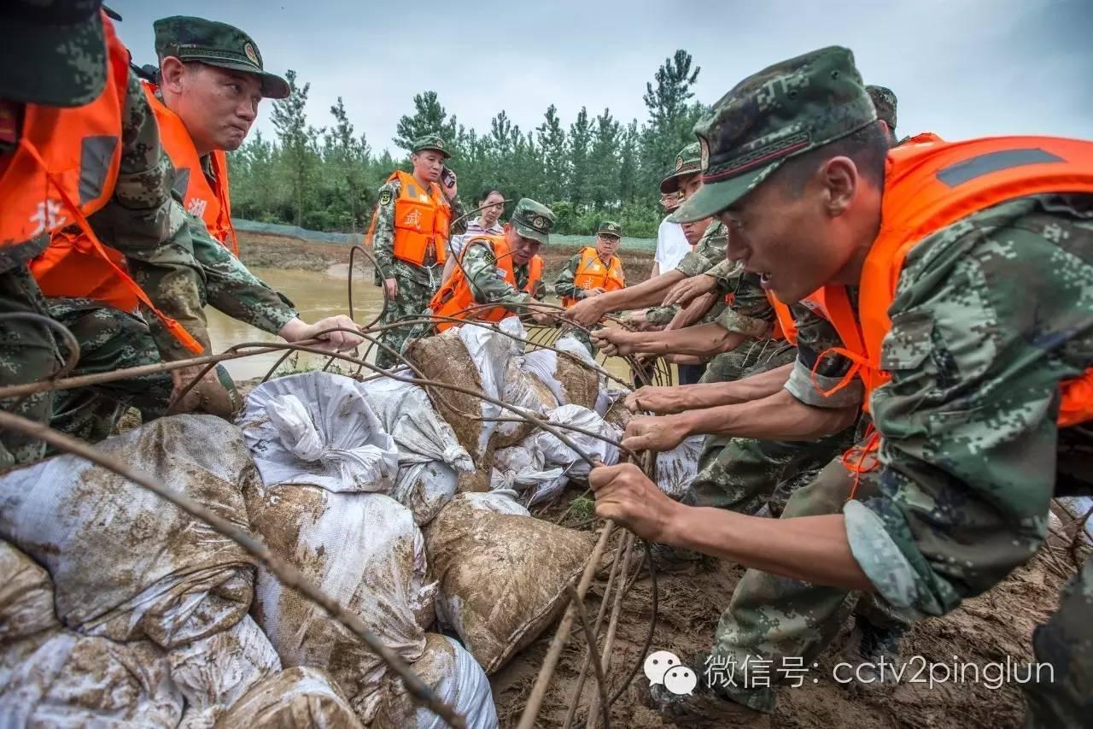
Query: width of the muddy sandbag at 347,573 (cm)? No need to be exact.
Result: Looks like 35 cm.
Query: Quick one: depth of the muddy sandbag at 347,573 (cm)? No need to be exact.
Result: About 99 cm from the camera.
